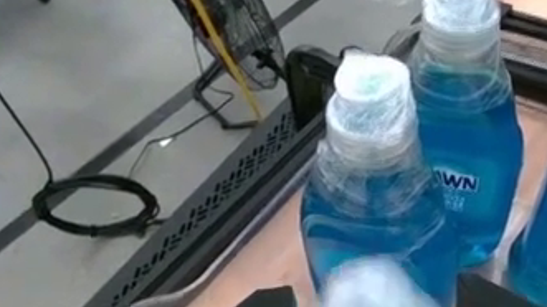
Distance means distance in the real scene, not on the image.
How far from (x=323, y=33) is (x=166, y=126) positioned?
0.681 meters

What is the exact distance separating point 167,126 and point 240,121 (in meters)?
0.248

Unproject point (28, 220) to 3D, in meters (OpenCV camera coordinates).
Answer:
(-0.709, 0.198, 1.606)

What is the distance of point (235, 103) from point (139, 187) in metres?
0.560

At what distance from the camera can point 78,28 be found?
7.711 ft

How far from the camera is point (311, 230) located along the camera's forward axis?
21.1 cm

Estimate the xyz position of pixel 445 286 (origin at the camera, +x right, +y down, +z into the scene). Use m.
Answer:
(0.075, 0.058, 0.225)

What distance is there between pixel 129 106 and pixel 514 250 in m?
1.761

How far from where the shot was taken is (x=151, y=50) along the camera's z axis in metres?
2.137

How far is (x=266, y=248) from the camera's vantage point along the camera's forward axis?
1.102ft

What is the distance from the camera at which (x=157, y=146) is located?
1733mm

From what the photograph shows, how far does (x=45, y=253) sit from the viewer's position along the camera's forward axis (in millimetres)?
1503

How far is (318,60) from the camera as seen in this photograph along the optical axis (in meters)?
0.405

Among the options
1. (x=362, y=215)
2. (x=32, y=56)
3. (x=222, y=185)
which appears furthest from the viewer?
(x=32, y=56)

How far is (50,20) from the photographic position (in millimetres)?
2450

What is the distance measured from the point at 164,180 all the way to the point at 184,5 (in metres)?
0.504

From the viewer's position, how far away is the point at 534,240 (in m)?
0.243

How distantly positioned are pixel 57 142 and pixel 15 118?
0.752ft

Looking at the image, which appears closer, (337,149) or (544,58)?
(337,149)

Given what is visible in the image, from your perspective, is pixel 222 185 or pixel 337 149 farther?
pixel 222 185

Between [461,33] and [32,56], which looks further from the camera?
[32,56]

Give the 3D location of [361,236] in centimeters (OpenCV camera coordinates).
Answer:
(3.4, 3.2, 20.2)

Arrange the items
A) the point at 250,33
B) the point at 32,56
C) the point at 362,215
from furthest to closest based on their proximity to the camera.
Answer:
1. the point at 32,56
2. the point at 250,33
3. the point at 362,215
